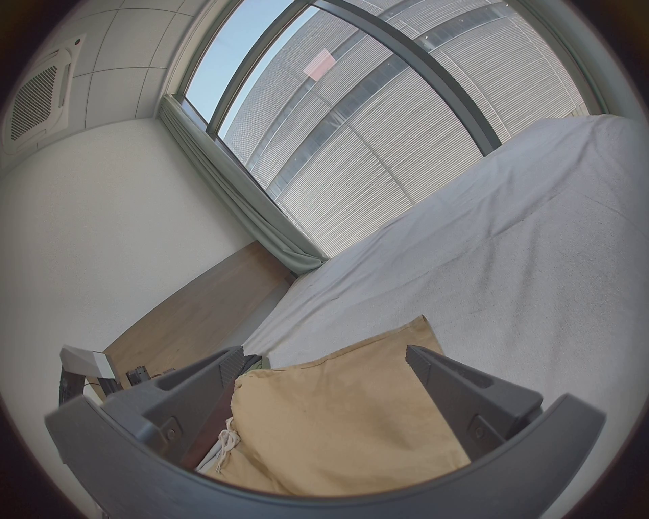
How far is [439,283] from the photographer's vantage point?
0.925 ft

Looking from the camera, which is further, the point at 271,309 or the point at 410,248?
the point at 271,309

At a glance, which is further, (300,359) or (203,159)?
(203,159)

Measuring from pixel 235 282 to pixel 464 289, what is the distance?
1.188 metres

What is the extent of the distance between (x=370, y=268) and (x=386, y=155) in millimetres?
752

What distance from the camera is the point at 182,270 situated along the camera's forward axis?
2.922 ft

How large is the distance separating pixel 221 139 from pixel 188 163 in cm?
37.7

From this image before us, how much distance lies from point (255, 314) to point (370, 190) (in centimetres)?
108.5

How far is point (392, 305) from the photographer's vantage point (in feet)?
1.094

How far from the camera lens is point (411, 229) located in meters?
0.595

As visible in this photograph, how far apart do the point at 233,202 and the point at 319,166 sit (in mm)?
700

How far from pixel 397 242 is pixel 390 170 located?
1.941ft

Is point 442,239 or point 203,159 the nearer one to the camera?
point 442,239

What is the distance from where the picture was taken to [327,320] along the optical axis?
1.581ft

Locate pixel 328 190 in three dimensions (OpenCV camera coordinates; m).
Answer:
(0.033, -0.471, 1.140)

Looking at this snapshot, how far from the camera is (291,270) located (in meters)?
1.335

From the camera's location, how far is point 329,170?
1.080 meters

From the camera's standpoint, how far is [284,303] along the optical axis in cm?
101.1

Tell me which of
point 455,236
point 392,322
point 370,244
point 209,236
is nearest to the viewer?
point 392,322

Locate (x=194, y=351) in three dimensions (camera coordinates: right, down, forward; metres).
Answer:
(-0.675, 0.476, 0.719)

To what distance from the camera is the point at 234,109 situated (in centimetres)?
112.9

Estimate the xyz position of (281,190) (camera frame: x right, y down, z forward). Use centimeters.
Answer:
(-33.2, -55.0, 130.6)

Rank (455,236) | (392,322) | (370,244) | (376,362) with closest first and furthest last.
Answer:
(376,362), (392,322), (455,236), (370,244)
